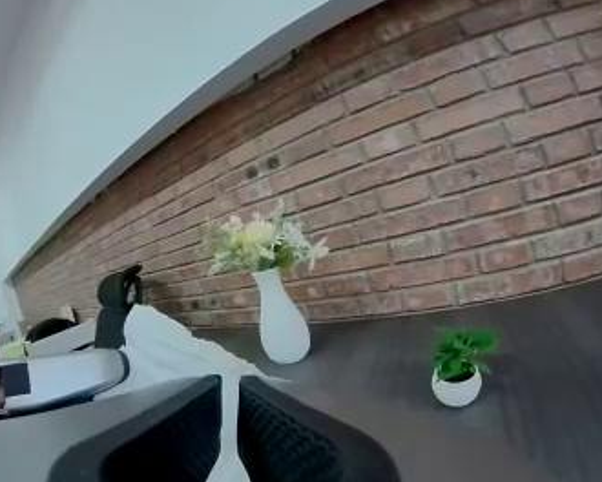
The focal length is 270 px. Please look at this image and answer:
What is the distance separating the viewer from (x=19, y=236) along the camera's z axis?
1.544 meters

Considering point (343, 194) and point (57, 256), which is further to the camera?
point (57, 256)

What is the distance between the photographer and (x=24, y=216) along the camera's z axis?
1.387 meters

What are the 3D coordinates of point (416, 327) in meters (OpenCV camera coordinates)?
(0.243, 0.176, 0.561)

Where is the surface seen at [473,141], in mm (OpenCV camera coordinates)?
(355, -196, 524)

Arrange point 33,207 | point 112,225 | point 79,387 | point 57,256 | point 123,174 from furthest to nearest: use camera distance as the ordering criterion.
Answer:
1. point 57,256
2. point 33,207
3. point 112,225
4. point 123,174
5. point 79,387

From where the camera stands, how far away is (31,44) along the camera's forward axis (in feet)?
3.352

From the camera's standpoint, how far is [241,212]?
30.46 inches

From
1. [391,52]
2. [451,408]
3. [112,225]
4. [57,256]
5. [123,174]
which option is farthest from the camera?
[57,256]

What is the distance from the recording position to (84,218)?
1189 mm

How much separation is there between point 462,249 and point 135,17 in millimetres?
1130

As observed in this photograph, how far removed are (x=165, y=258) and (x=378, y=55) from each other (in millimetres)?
924

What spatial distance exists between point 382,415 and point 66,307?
216.9 centimetres

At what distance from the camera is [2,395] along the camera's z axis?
0.282 feet

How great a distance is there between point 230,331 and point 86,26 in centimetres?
136.9

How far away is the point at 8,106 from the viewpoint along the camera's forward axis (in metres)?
1.344

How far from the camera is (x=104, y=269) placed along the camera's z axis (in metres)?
1.173

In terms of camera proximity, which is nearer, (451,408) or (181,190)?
(451,408)

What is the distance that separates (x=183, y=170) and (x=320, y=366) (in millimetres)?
713

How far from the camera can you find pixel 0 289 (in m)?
2.328

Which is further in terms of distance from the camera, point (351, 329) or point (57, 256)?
point (57, 256)

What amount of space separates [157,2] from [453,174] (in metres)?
0.922

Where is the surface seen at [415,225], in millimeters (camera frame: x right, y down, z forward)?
(248, -33, 601)
